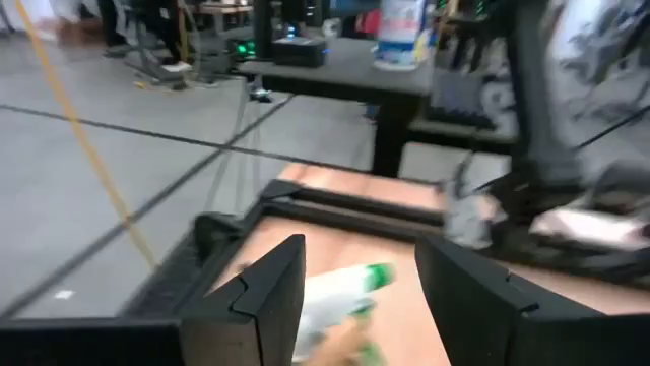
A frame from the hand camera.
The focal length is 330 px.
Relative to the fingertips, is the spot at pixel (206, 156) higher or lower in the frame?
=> Higher
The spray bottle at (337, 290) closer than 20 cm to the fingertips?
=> Yes
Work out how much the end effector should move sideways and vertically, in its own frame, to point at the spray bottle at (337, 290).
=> Left by 0.5 cm, then down by 6.2 cm
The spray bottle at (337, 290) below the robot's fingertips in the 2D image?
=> Yes
